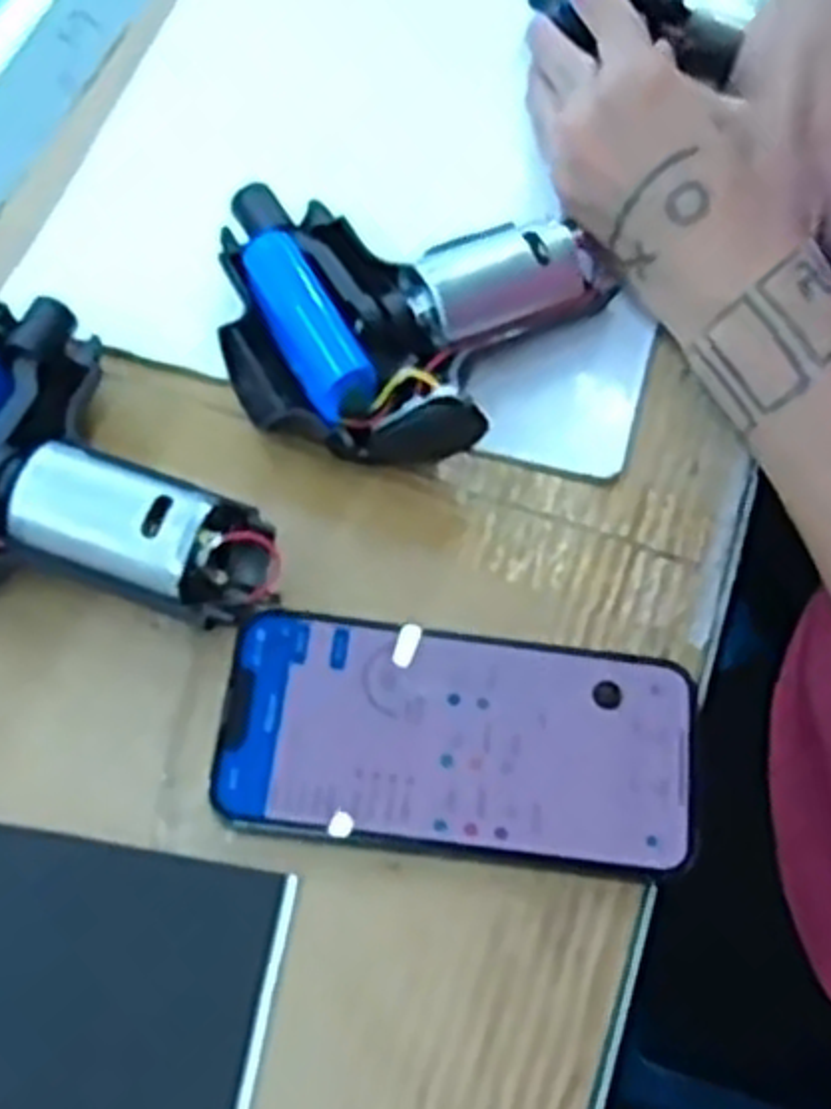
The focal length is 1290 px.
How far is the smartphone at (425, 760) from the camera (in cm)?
39.1
